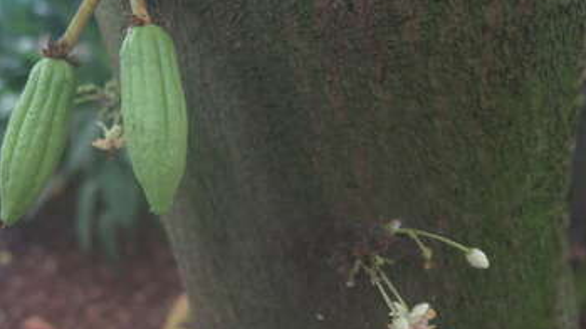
Query: Planning a pinch grasp on the green cacao pod at 153,113: how wide is it? Use a full sentence.
Result: A grasp on the green cacao pod at 153,113 requires a jaw opening of about 18 millimetres.
Query: From the camera's point of view, which is nearer: the white flower at 412,319 or the green cacao pod at 153,113? Use a full sentence.
Result: In the comparison between the white flower at 412,319 and the green cacao pod at 153,113, the closer to the camera is the green cacao pod.
Query: Give me the depth of the brown woody stem at 84,12. Use a full sentence.
Result: The brown woody stem at 84,12 appears at a camera distance of 271 millimetres.
Query: Okay, and how long is the green cacao pod at 153,113? Use a full sentence.
Result: The physical length of the green cacao pod at 153,113 comes to roughly 51 millimetres.
